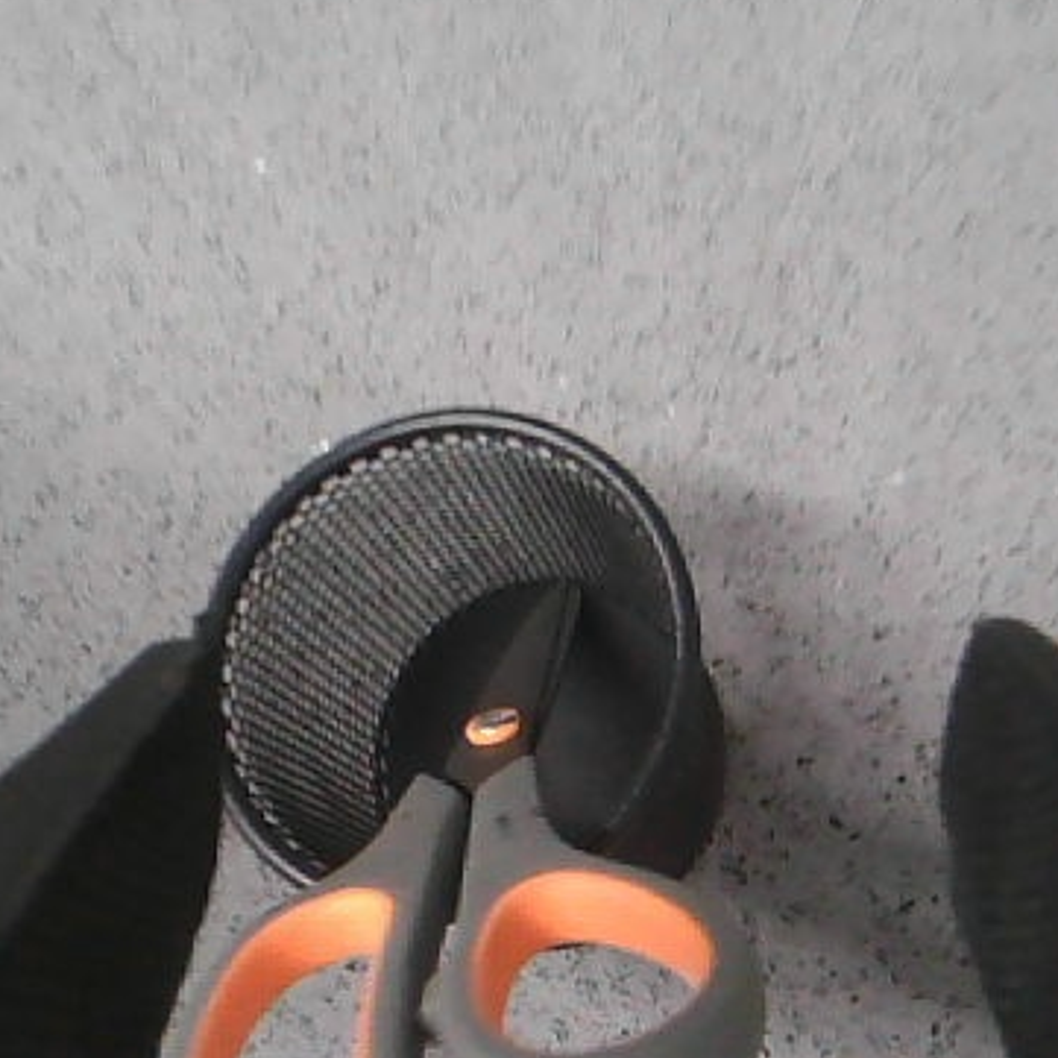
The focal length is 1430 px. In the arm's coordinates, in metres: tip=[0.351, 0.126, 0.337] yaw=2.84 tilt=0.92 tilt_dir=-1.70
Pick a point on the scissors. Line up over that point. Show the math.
Scissors: at (470, 874)
Spot straight below the gripper: (726, 891)
Offset right in the picture ≈ -0.033 m
Offset up in the picture ≈ 0.004 m
Picture right, in the arm's axes = (cos(yaw), sin(yaw)) = (cos(2.84), sin(2.84)) = (-0.955, 0.297)
Picture up, in the arm's axes = (-sin(yaw), cos(yaw)) = (-0.297, -0.955)
Move = offset right × picture right + offset up × picture up = -0.033 × (-0.955, 0.297) + 0.004 × (-0.297, -0.955) = (0.030, -0.014) m
Target = tip + move = (0.351, 0.126) + (0.030, -0.014) = (0.381, 0.112) m
Length of the move = √(0.030² + (-0.014)²) = 0.033 m
Lined up to begin with (within 0.02 m)? 0.033 ≥ 0.02, so no
